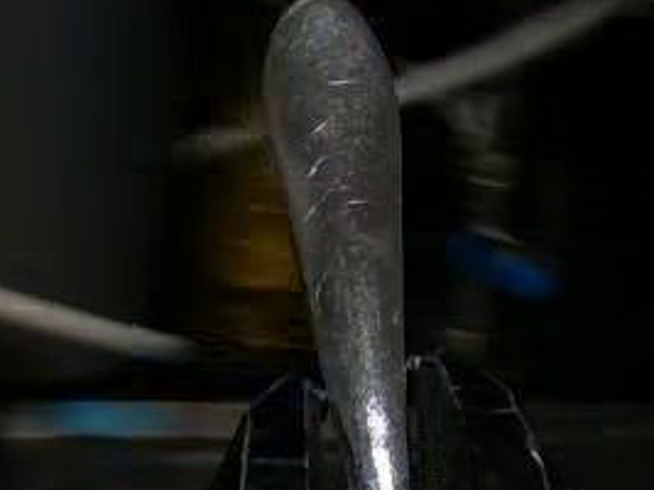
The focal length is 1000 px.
How far from the camera would you say the silver cutlery handle near column 339, row 192 is?
About 5.0 inches.
Depth check: which is nearer the camera, the spot at column 40, row 339 or the spot at column 466, row 461?
That's the spot at column 466, row 461.
Say the depth of the spot at column 481, row 128.
Maybe 21.4 inches.
Please tell me the depth of the spot at column 456, row 238 as seen from the camera.
I'd say 21.7 inches.
ok so the spot at column 437, row 378 and the spot at column 466, row 204, which one is further away from the camera in this shot
I think the spot at column 466, row 204.
Say the depth of the spot at column 503, row 104.
I'd say 21.2 inches.
Please compute the straight-line distance between the silver cutlery handle near column 339, row 192 and the spot at column 466, row 461.
Best guess: 1.9 inches.
